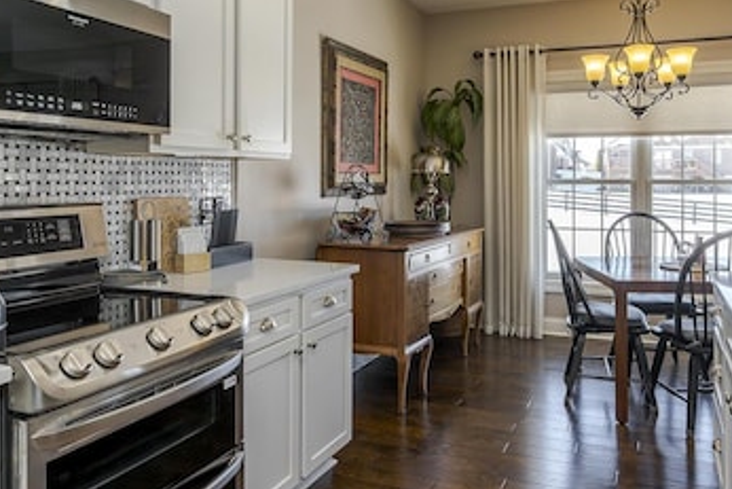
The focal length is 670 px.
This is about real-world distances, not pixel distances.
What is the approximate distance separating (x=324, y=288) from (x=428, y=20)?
369cm

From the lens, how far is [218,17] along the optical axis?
8.33 feet

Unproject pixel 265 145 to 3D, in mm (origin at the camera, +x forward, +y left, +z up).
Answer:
(2875, 428, 431)

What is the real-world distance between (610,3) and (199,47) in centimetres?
379

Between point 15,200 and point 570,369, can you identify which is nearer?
point 15,200

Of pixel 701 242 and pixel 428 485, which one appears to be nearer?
pixel 428 485

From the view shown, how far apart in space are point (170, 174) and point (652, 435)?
2580mm

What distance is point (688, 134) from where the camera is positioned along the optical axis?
198 inches

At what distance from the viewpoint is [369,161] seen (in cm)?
461

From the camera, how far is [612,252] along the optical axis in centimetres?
526

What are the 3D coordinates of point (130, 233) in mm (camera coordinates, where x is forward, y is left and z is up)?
(2572, 888, 46)

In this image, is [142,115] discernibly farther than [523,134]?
No

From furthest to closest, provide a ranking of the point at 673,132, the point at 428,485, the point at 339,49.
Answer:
the point at 673,132 > the point at 339,49 > the point at 428,485

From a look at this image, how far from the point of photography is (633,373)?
446 cm

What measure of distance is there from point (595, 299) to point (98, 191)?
394 centimetres

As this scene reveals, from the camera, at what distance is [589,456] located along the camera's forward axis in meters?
3.08

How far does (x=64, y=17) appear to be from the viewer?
1.82 meters

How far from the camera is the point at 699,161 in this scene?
5051mm

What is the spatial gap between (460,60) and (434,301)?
2.40 metres

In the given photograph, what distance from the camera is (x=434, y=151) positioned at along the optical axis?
5199mm

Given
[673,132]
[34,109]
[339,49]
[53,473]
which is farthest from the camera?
[673,132]

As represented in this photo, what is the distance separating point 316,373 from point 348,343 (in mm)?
279

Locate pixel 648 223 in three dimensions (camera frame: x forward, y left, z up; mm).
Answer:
(5168, -2194, 172)
